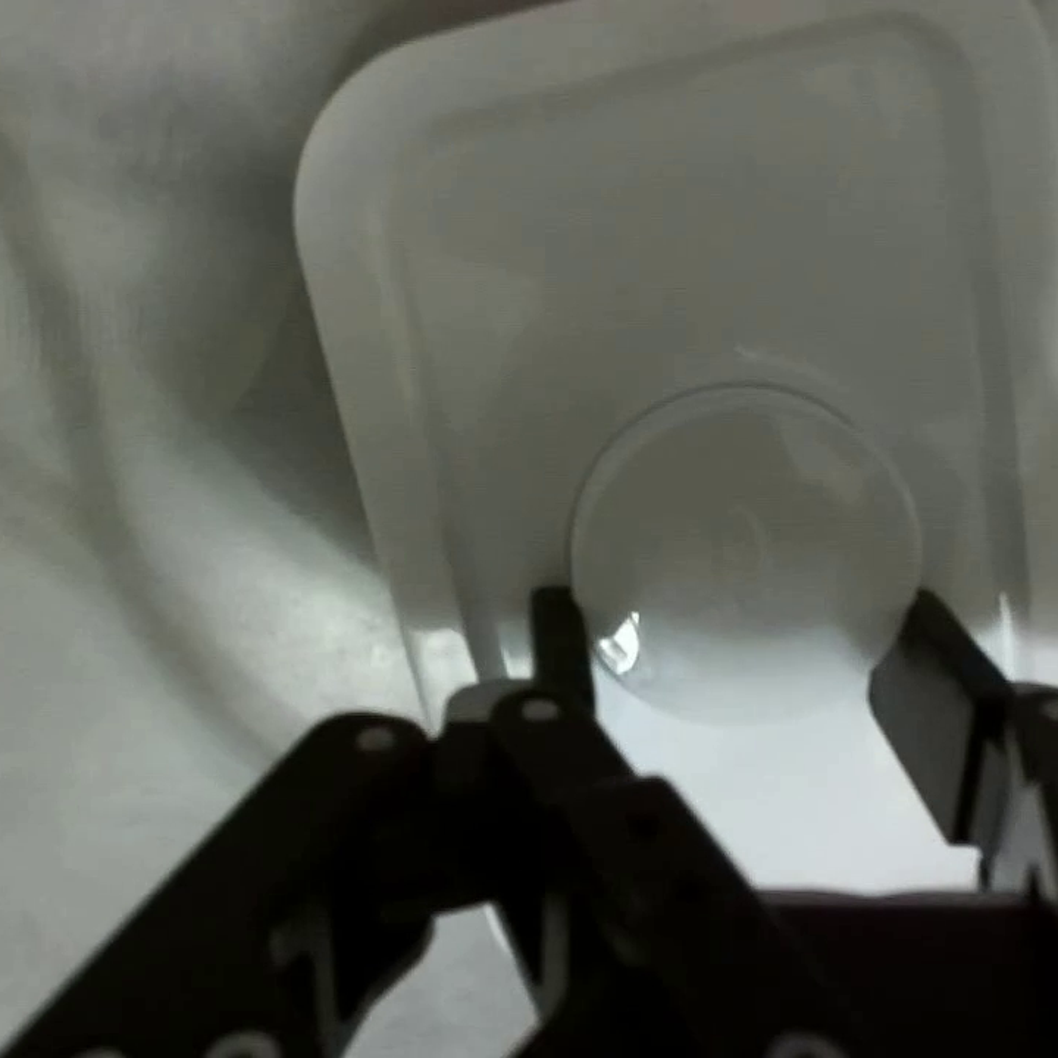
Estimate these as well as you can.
Would you say the round button @ (744, 519) is wider than 30mm? True or false?

true

